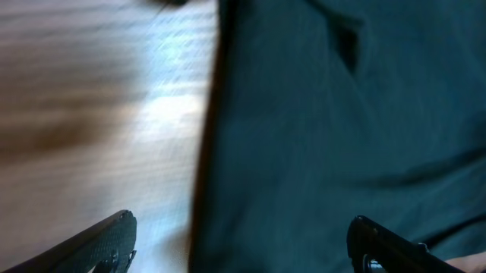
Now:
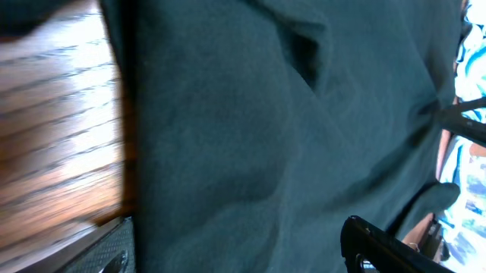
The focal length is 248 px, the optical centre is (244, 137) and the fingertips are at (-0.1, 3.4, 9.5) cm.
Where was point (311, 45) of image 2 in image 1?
[353, 36]
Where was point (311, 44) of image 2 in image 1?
[353, 35]
